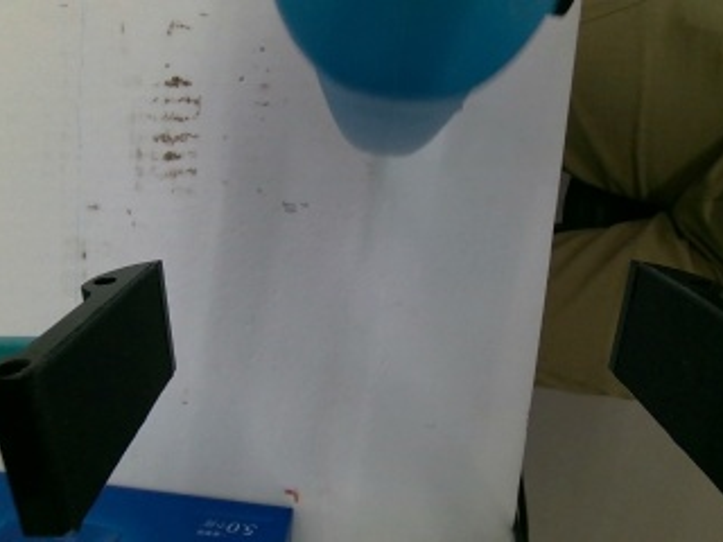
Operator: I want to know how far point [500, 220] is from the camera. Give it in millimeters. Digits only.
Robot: 303
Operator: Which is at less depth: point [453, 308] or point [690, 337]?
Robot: point [690, 337]
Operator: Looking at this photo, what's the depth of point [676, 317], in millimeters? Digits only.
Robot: 87
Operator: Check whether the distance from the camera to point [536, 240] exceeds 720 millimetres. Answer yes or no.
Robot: No.
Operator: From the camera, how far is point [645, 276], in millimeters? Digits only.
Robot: 96
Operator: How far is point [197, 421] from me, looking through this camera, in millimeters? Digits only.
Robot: 318
